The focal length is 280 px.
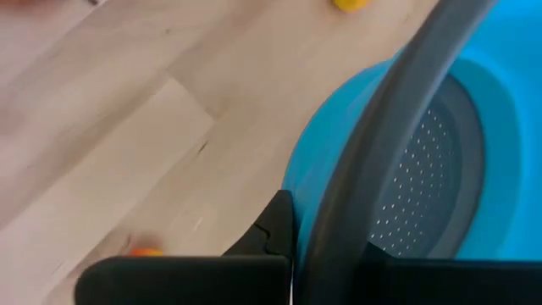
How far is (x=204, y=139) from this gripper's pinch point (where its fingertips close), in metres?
0.099

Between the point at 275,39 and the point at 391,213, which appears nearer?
the point at 391,213

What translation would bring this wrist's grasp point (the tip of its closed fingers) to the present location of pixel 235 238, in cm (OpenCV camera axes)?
(-3.5, 4.5, 9.8)

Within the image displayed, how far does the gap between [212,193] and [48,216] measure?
0.308ft

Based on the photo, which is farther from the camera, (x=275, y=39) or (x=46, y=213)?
(x=275, y=39)

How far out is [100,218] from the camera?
0.164 meters

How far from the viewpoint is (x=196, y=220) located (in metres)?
0.192

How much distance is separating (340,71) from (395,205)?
5.29 inches

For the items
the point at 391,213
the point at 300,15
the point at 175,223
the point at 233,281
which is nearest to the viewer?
the point at 233,281

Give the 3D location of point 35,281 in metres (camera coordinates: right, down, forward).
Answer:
(-0.132, 0.072, 0.154)

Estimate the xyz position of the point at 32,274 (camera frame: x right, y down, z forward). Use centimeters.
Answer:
(-13.3, 6.7, 15.3)

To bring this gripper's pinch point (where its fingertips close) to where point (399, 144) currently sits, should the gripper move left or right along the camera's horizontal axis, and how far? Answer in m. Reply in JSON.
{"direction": "right", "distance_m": 0.016}

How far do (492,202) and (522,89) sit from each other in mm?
65

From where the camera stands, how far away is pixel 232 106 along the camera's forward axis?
19.2 cm

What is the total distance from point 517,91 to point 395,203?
8.3 cm

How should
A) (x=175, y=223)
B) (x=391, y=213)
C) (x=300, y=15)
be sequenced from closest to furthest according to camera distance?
(x=391, y=213) → (x=175, y=223) → (x=300, y=15)

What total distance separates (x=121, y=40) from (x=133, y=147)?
0.206 feet

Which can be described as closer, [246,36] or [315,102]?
[246,36]

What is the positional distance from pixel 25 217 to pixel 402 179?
7.88 inches

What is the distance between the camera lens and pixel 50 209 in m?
0.153

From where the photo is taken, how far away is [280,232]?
70 mm

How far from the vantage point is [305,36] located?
0.211m

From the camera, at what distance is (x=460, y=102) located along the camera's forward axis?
141mm

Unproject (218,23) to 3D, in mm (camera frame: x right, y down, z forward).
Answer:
(-33, -86, 181)

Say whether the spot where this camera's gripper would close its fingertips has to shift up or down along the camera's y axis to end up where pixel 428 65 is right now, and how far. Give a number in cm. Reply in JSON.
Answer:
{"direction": "up", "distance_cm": 3.7}

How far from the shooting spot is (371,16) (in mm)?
238

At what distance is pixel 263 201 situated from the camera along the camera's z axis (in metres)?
0.214
